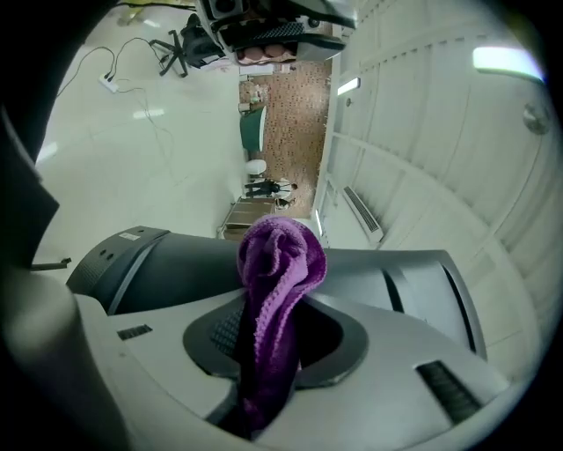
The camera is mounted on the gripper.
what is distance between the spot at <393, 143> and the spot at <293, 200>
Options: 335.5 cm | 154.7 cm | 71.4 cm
335.5 cm
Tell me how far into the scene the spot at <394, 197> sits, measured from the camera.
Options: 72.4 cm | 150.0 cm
150.0 cm
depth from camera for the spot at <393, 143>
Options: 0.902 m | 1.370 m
1.370 m
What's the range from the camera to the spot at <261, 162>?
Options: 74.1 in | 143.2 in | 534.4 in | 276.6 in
143.2 in
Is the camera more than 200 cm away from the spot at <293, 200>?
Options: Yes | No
Yes
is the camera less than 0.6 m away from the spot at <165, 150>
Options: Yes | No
No
